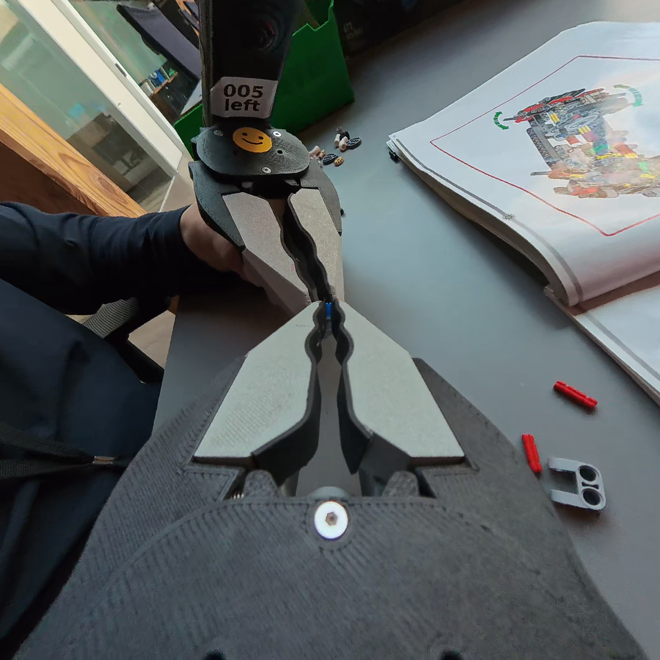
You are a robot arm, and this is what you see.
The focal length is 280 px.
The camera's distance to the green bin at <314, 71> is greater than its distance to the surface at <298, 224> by 22 cm.
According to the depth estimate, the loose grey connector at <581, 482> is 11 cm from the camera.
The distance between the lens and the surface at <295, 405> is 8 cm.
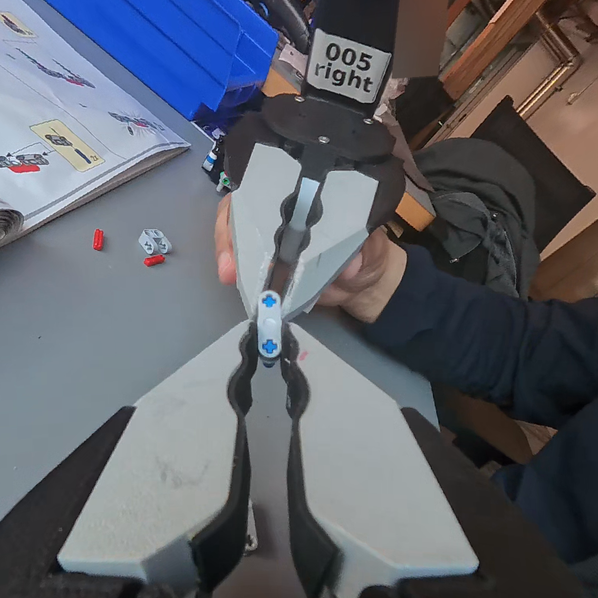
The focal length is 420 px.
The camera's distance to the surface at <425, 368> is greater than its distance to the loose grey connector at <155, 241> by 11 cm.
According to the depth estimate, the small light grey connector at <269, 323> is 14 cm from the camera.
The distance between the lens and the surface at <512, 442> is 49 cm.
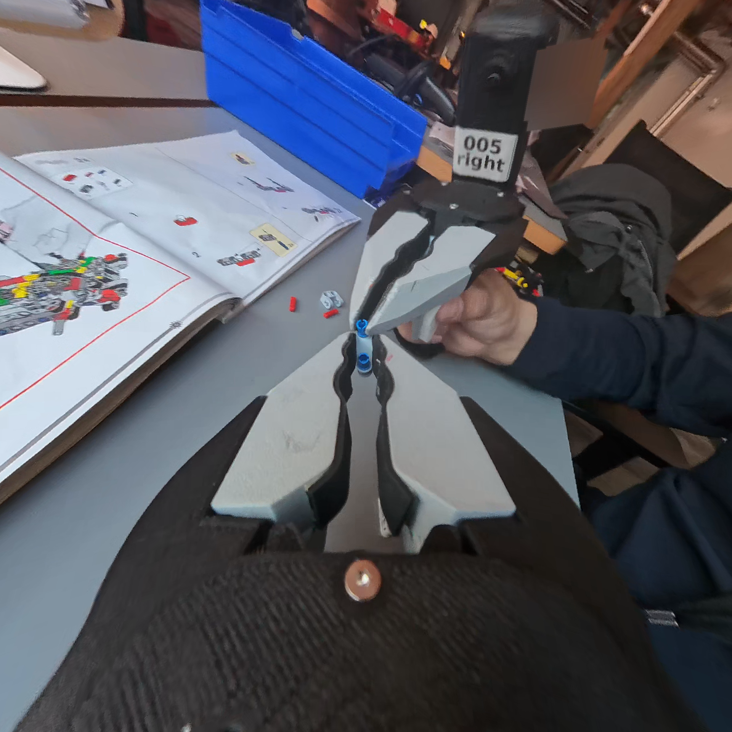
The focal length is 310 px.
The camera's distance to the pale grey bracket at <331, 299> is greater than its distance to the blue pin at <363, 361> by 14 cm.
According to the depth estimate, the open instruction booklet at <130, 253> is 20 cm from the camera.
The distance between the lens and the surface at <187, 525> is 6 cm.
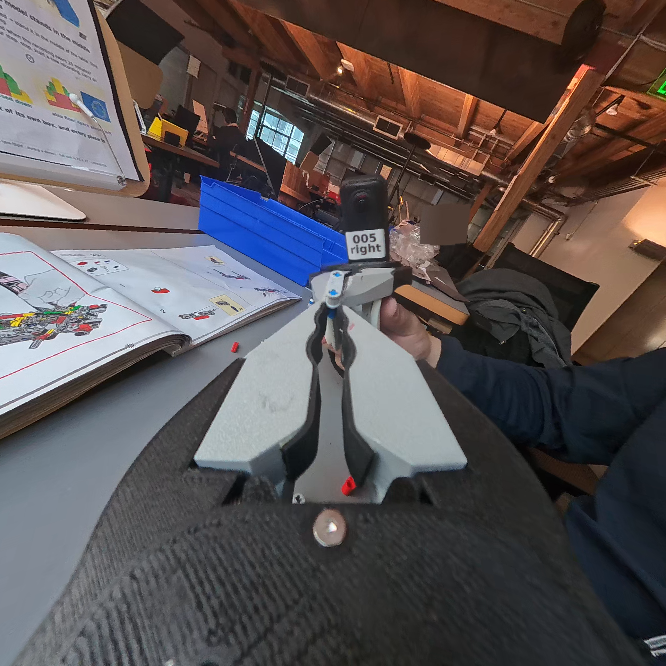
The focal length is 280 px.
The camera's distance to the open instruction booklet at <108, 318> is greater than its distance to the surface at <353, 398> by 14 cm.
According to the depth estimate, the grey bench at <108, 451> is 16 cm from the camera.
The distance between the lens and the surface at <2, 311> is 19 cm.
